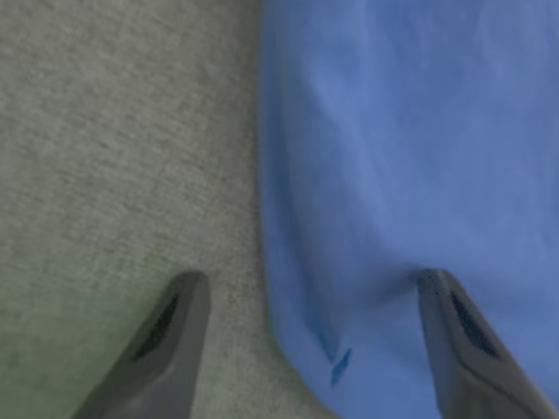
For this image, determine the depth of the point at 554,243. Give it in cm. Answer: 14.0 cm
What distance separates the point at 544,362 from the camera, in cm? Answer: 14.2 cm
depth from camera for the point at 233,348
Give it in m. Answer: 0.117 m
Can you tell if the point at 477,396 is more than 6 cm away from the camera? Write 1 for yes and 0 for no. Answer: 1
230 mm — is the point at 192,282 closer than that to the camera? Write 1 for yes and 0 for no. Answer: 1
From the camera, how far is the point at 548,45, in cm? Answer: 13.7 cm
